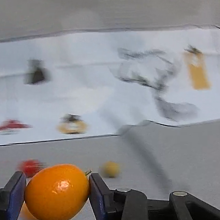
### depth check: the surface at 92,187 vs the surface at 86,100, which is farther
surface at 86,100

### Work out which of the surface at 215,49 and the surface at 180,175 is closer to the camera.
surface at 180,175

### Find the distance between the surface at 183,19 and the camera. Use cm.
72.4

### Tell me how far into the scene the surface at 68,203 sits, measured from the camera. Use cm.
11.5

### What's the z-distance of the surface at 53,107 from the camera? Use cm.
59.9

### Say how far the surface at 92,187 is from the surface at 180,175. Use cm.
32.1

